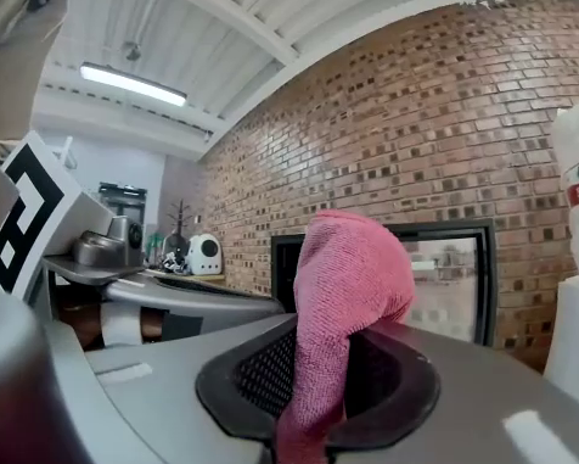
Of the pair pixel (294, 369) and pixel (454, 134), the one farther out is pixel (454, 134).
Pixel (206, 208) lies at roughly 255.4 centimeters from the camera.
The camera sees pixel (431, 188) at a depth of 66.1 centimeters.
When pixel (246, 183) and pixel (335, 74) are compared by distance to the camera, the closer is pixel (335, 74).
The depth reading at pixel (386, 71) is 84.9 centimeters.
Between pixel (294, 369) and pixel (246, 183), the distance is 186.3 centimeters.
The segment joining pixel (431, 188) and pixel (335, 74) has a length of 122.0 centimeters.
